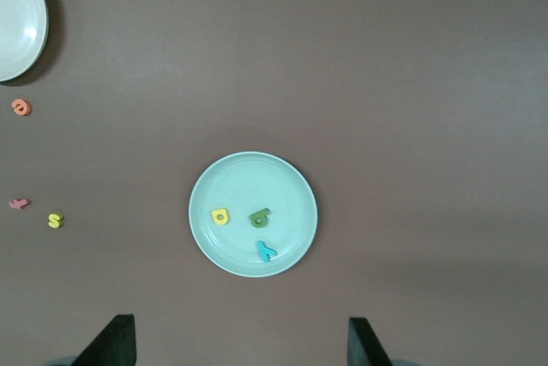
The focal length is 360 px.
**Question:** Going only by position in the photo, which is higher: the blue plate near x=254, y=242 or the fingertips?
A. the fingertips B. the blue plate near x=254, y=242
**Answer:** B.

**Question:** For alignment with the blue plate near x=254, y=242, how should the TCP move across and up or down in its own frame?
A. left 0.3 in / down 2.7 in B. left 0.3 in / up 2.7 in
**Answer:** A.

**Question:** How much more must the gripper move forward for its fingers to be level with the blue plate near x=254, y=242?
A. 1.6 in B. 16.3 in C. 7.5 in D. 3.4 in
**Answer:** B.

